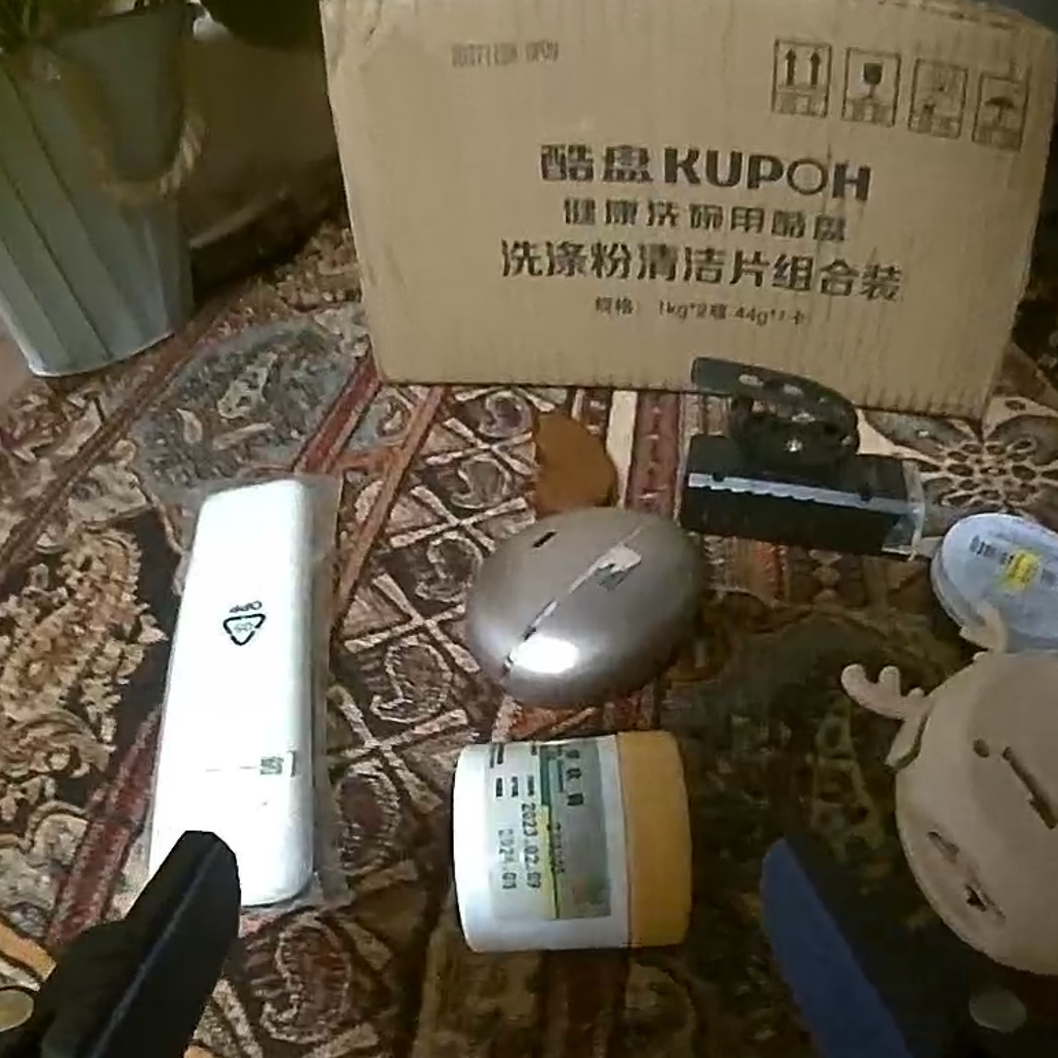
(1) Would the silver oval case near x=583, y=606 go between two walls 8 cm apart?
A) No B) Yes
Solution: B
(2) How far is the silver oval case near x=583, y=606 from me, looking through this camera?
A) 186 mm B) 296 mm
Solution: A
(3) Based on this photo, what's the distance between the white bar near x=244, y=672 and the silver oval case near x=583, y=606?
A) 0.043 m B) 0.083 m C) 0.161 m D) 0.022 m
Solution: B
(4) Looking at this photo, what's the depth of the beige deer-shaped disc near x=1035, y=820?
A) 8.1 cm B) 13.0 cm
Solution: B
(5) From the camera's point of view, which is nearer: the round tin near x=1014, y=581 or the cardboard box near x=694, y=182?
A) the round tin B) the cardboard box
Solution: A
